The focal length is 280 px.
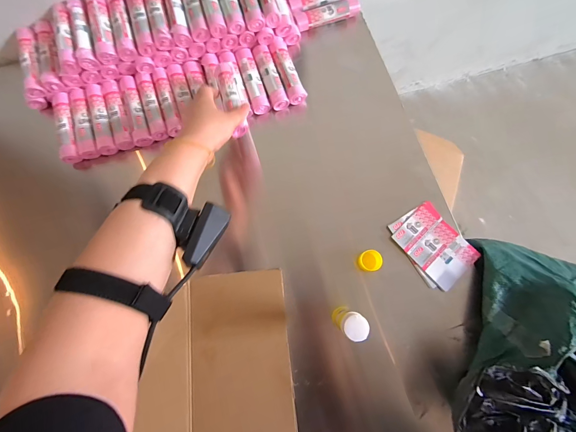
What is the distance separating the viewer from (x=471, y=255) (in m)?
0.429

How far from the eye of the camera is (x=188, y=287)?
0.427 metres

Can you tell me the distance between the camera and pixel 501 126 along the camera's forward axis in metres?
1.204

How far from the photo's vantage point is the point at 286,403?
388mm

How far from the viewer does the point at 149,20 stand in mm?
458

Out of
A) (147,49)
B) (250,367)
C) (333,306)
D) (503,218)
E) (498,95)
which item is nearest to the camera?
(250,367)

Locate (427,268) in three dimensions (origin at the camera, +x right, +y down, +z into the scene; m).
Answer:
(0.211, 0.080, 0.426)

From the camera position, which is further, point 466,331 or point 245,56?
point 245,56

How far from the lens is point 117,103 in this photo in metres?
0.482

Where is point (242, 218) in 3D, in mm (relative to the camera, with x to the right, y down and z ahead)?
(-95, 5, 577)

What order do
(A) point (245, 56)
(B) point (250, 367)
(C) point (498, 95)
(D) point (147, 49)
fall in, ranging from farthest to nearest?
(C) point (498, 95)
(A) point (245, 56)
(D) point (147, 49)
(B) point (250, 367)

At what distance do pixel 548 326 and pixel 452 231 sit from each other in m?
0.161

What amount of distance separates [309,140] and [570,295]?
0.638 meters

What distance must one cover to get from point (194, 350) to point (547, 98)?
1616mm

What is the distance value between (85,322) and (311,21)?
0.571 metres

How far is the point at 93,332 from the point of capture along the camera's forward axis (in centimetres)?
20.5

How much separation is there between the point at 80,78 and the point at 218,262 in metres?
0.404

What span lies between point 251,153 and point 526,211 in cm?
100.0

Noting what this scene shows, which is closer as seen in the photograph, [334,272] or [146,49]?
[146,49]

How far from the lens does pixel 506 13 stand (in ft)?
3.355

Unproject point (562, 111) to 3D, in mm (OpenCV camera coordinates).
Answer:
(1145, -438, 1171)

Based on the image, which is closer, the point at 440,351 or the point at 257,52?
the point at 440,351

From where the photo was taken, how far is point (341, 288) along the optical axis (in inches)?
35.17
